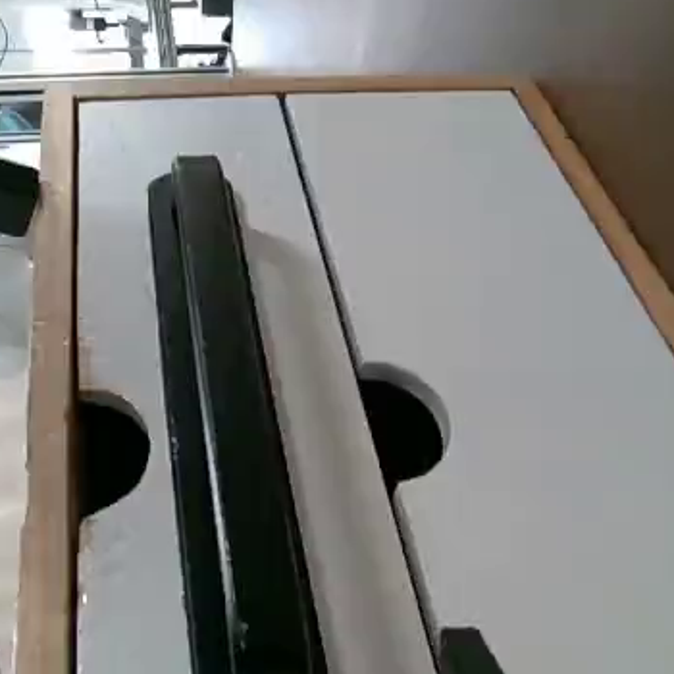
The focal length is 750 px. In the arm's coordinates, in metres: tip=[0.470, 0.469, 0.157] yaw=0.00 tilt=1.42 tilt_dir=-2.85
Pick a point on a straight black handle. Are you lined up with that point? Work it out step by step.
Straight black handle: at (241, 486)
Where the gripper would land if lowered vertically: (311, 621)
Error right in the image ≈ -0.012 m
Error up in the image ≈ 0.028 m
Image right, in the arm's axes = (cos(yaw), sin(yaw)) = (cos(0.00), sin(0.00)) = (1.000, 0.000)
Image up, in the arm's axes = (-sin(yaw), cos(yaw)) = (0.000, 1.000)
Move = error right · image right + error up · image up = -0.012 · (1.000, 0.000) + 0.028 · (0.000, 1.000) = (-0.012, 0.028) m
Target = tip + move = (0.470, 0.469) + (-0.012, 0.028) = (0.458, 0.497) m
Distance to move = √((-0.012)² + 0.028²) = 0.030 m
Lined up (within 0.02 m)? 0.030 ≥ 0.02, so no
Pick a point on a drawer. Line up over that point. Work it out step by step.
Drawer: at (208, 407)
Where the gripper would land if lowered vertically: (311, 621)
Error right in the image ≈ -0.030 m
Error up in the image ≈ 0.038 m
Image right, in the arm's axes = (cos(yaw), sin(yaw)) = (cos(0.00), sin(0.00)) = (1.000, 0.000)
Image up, in the arm's axes = (-sin(yaw), cos(yaw)) = (0.000, 1.000)
Move = error right · image right + error up · image up = -0.030 · (1.000, 0.000) + 0.038 · (0.000, 1.000) = (-0.030, 0.038) m
Target = tip + move = (0.470, 0.469) + (-0.030, 0.038) = (0.440, 0.507) m
Distance to move = √((-0.030)² + 0.038²) = 0.048 m
Lined up already (within 0.02 m)? 0.048 ≥ 0.02, so no
